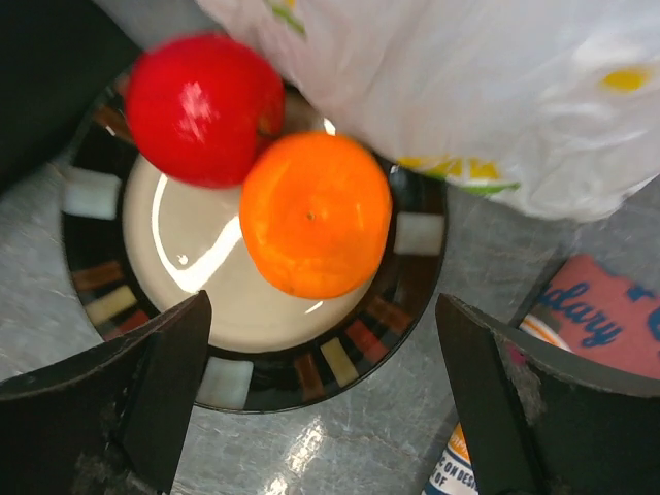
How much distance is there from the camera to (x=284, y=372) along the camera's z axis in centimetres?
23.2

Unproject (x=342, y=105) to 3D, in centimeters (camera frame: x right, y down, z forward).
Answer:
(0.7, -6.8, 19.1)

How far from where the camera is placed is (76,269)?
22.9cm

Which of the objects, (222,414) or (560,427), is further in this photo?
(222,414)

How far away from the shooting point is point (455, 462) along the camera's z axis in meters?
0.230

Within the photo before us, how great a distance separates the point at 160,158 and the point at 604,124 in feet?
0.610

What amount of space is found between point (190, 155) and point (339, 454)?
19.7 cm

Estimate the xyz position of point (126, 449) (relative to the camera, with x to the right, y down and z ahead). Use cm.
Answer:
(-4.4, 4.4, 8.7)

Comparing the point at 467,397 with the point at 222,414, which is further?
the point at 222,414

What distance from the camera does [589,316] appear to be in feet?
0.747

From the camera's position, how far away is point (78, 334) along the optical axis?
253mm

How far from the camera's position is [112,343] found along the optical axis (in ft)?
0.321

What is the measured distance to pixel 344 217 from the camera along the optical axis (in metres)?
0.190

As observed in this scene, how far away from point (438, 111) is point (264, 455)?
0.727 feet

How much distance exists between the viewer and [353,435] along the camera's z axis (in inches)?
9.89

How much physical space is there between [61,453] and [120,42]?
25.3 cm

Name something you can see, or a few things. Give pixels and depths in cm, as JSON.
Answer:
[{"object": "apple", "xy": [203, 108], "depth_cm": 17.7}, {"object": "bag", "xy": [496, 92], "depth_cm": 14.4}, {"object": "orange", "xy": [315, 215], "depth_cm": 18.9}]

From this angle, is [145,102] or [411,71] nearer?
[411,71]
